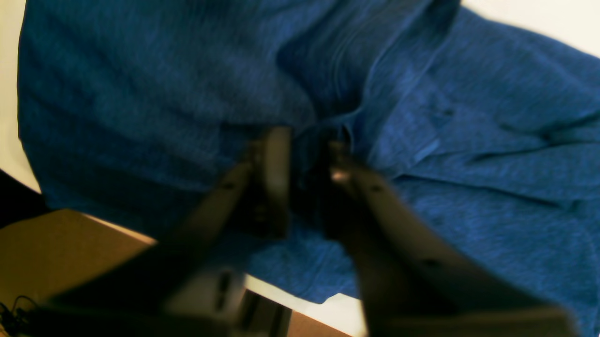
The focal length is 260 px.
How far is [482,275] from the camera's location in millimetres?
53

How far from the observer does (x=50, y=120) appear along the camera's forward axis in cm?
14.7

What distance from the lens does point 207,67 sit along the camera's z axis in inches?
5.04

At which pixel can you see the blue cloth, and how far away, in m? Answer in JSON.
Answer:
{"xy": [141, 94], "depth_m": 0.137}

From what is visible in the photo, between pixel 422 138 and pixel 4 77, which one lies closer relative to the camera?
pixel 422 138

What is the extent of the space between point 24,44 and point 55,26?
0.078 ft

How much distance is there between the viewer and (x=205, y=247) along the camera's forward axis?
0.202 ft

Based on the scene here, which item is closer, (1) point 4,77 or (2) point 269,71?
(2) point 269,71

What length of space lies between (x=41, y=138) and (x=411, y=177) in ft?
0.72

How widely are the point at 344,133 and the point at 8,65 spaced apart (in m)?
0.23

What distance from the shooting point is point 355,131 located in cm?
11.5

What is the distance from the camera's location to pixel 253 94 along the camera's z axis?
0.13 m

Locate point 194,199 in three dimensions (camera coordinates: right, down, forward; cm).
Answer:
(-6.1, 1.8, 14.9)

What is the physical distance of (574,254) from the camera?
0.15 meters

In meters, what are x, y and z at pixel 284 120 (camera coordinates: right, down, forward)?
(-0.008, -0.024, 0.126)

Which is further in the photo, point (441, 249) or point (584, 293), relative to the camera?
point (584, 293)

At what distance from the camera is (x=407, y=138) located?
113mm
